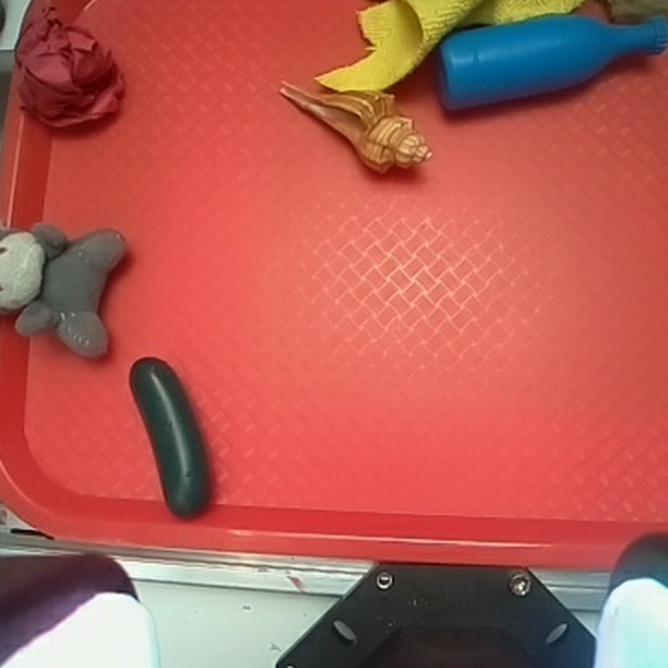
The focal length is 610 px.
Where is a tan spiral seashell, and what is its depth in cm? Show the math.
Position in the image: (361, 126)
Edges: (342, 137), (380, 92)
Apparent size = √((380 - 342)² + (137 - 92)²) = 59 px
Real size ≈ 2.7 cm
Distance = focal length · real size / apparent size = 610 · 2.7 / 59 = 27.9 cm
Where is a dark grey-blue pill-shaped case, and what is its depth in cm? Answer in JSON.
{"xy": [172, 437], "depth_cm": 27.5}
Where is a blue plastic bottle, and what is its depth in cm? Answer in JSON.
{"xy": [534, 59], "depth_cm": 27.5}
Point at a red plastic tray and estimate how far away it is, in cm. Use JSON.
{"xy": [426, 402], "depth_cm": 28.7}
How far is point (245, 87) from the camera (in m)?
0.307
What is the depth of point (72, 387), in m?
0.299
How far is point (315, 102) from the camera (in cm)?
29.8
